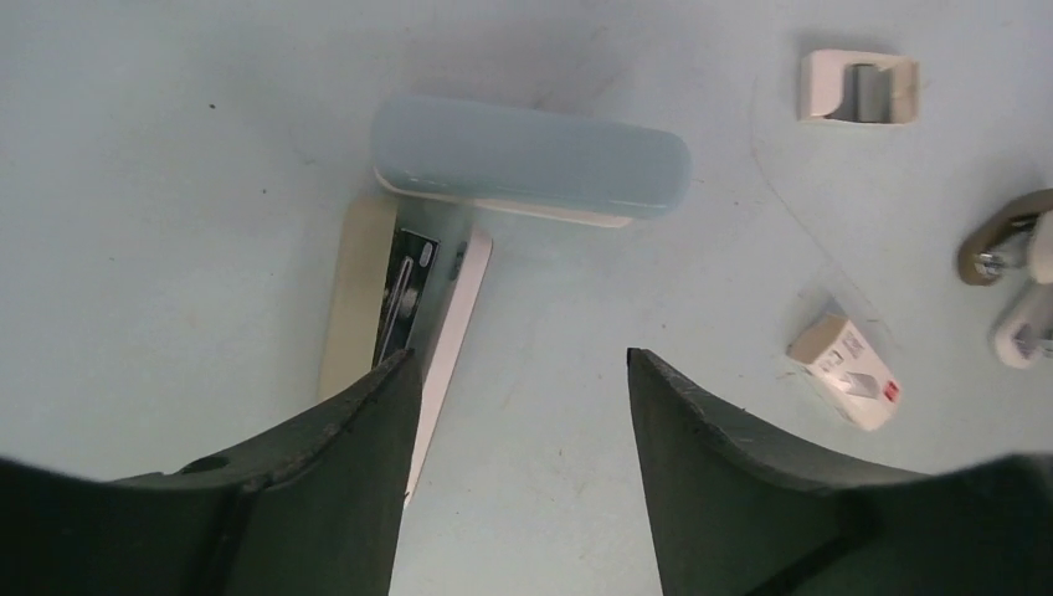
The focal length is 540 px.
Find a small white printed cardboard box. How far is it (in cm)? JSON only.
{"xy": [835, 354], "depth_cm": 24.4}
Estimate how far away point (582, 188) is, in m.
0.169
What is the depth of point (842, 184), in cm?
26.3
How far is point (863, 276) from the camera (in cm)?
27.2
